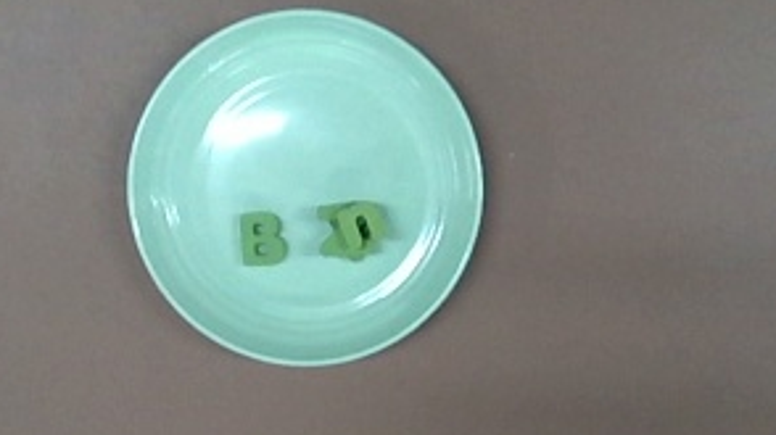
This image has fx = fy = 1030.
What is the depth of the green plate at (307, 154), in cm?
57.9
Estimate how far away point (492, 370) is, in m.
0.618
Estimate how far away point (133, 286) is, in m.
0.611
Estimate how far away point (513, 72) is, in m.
0.590
